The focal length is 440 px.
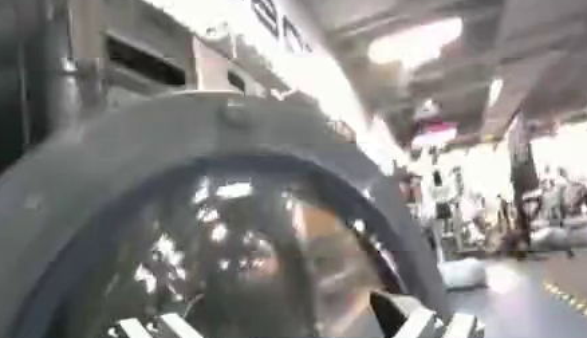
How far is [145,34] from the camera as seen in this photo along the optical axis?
0.584 m

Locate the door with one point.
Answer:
[43,246]

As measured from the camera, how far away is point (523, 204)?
6.921 metres

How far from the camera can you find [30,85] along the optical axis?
0.460 m

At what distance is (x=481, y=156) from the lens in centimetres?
742.7

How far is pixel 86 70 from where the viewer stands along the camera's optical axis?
1.584ft

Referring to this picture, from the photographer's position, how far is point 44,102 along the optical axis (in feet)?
1.501

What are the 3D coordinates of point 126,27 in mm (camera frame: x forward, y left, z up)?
(549, 208, 175)

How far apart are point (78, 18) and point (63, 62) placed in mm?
54

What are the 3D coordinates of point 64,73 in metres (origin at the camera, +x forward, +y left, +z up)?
(0.465, 0.245, 0.102)

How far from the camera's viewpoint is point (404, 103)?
284.97 inches

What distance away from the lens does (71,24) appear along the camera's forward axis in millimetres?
472
